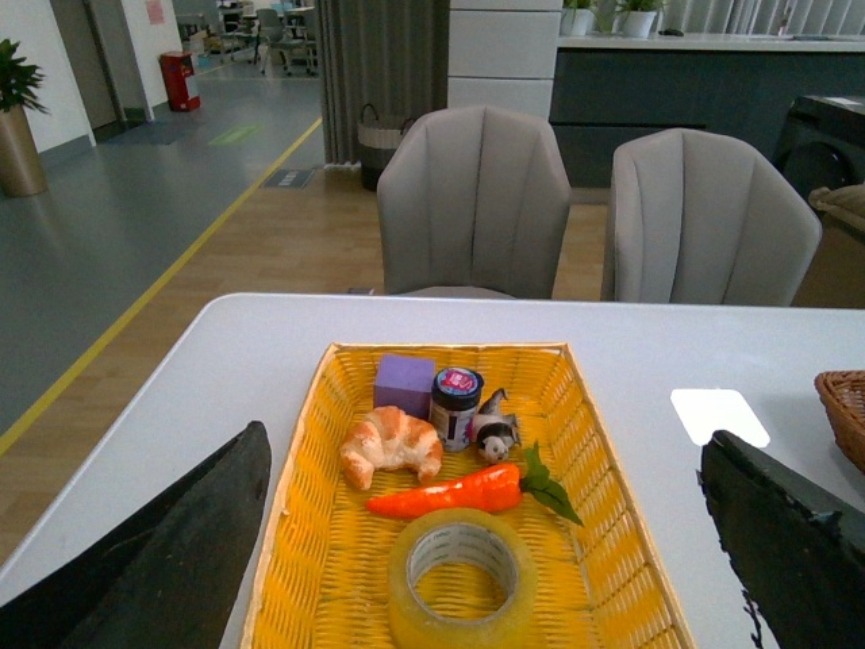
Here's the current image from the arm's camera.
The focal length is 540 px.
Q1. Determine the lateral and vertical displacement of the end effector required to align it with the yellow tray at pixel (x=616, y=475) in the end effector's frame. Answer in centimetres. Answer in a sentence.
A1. The in-plane displacement from the gripper axis to the yellow tray at pixel (x=616, y=475) amounts to 14.7 cm to the right and 26.1 cm down.

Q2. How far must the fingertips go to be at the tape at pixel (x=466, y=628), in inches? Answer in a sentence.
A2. Measured from the fingertips, the tape at pixel (x=466, y=628) is 12.0 in away.

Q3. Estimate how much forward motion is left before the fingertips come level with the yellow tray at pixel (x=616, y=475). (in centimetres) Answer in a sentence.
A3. Along the tool axis, the yellow tray at pixel (x=616, y=475) sits beyond the tool tip by 25.4 cm.

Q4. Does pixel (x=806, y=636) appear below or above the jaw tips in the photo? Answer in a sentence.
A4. In the photo, pixel (x=806, y=636) is below the jaw tips.

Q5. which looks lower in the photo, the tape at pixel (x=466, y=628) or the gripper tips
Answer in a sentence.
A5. The tape at pixel (x=466, y=628) is lower in the photo.

